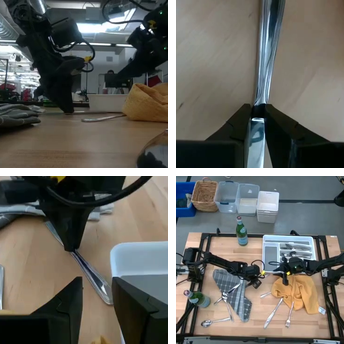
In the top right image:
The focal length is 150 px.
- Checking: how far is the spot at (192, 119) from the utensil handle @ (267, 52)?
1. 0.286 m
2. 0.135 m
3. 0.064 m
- 3. 0.064 m
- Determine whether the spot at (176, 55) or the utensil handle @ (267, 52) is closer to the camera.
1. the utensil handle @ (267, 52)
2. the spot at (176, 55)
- 2. the spot at (176, 55)
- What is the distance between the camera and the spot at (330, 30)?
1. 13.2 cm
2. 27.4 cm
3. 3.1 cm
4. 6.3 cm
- 1. 13.2 cm
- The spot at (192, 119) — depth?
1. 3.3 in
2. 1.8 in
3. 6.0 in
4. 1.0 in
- 1. 3.3 in
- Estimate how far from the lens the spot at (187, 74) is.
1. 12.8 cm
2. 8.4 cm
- 2. 8.4 cm
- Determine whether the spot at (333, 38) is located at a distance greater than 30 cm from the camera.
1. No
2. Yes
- 1. No
